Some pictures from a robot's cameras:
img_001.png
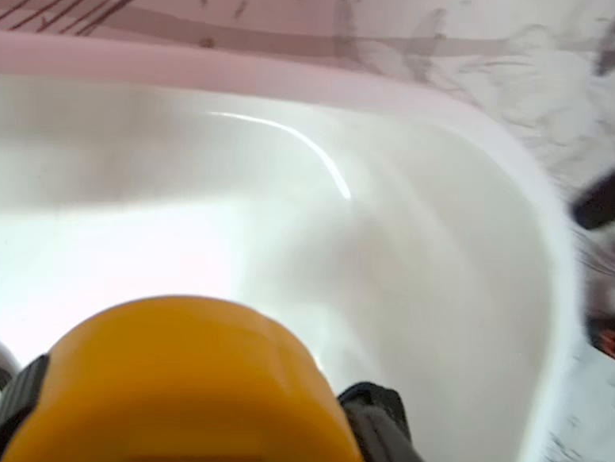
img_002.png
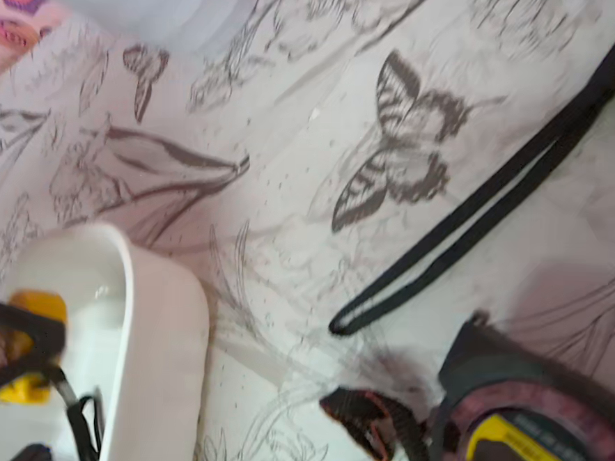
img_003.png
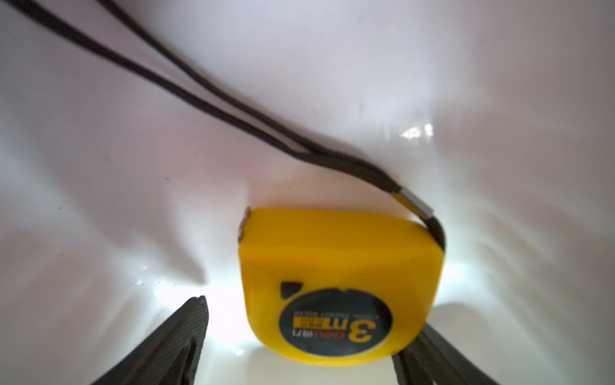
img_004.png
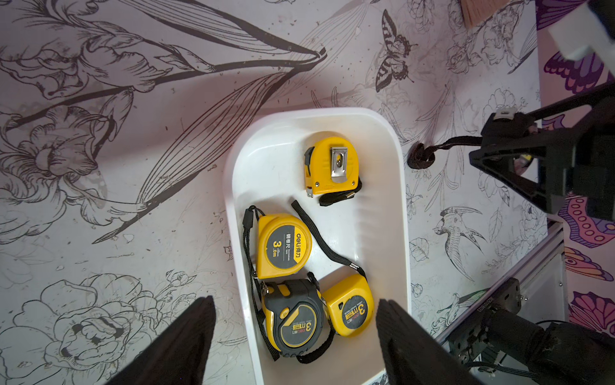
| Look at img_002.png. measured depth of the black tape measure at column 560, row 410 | 13.7 centimetres |
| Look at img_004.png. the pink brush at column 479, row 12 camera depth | 30.5 centimetres |
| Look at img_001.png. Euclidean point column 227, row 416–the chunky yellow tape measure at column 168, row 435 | 0.8 centimetres |
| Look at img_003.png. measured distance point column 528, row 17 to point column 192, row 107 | 7.8 centimetres |
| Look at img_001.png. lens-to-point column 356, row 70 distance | 15.7 centimetres |
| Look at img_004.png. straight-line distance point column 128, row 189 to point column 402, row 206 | 24.3 centimetres |
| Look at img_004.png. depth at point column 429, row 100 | 29.9 centimetres |
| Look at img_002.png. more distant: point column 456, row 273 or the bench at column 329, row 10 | The bench at column 329, row 10 |
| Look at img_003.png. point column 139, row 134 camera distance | 6.3 centimetres |
